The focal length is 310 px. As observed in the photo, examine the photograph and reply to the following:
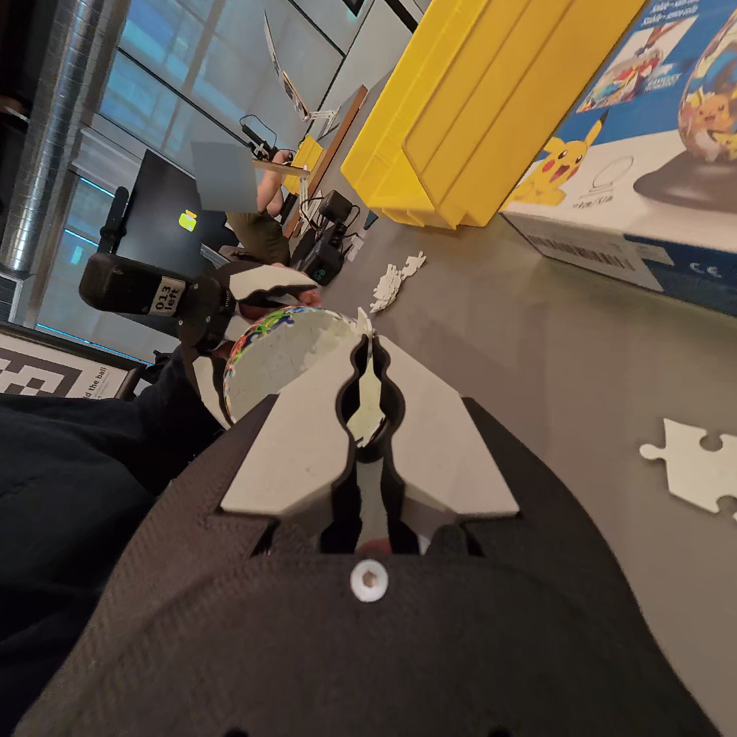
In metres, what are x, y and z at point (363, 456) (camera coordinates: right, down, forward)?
(-0.004, 0.075, 0.265)

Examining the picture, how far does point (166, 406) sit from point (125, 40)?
5.27 metres

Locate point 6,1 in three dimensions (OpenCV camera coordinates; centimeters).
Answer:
(-309.6, -313.6, 264.3)

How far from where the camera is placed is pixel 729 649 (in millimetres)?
90

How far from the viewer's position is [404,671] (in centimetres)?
4.1

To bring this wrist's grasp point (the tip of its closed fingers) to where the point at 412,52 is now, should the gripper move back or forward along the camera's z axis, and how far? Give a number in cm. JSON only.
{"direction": "forward", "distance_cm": 19.7}

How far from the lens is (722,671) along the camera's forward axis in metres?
0.09

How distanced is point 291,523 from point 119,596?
0.03m

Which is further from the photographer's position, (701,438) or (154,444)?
(154,444)

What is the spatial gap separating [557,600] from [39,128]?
5033 mm

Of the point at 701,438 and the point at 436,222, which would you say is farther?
the point at 436,222

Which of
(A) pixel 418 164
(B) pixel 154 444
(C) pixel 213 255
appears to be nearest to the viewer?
(A) pixel 418 164

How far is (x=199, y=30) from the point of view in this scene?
3485mm

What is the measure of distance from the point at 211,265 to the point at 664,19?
370.3 cm

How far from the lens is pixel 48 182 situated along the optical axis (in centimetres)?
331.1

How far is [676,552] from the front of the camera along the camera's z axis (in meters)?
0.10

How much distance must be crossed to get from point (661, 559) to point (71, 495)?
375 millimetres

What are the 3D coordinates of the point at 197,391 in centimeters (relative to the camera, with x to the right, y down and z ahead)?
(-16.3, 2.2, 29.5)

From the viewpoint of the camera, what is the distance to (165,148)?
388.4 centimetres

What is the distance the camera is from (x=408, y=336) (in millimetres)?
297

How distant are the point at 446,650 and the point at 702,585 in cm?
11.4

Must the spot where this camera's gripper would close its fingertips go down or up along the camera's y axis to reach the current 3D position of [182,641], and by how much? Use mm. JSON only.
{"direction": "down", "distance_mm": 53}

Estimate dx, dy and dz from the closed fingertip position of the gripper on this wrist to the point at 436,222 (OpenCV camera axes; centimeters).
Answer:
(6.0, -11.4, 12.1)

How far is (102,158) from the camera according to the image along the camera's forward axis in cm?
363.0

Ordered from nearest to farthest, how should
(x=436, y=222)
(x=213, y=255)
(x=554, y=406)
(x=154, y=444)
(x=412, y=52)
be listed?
(x=554, y=406)
(x=436, y=222)
(x=412, y=52)
(x=154, y=444)
(x=213, y=255)

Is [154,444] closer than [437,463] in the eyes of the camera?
No

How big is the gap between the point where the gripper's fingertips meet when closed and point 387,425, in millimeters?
116
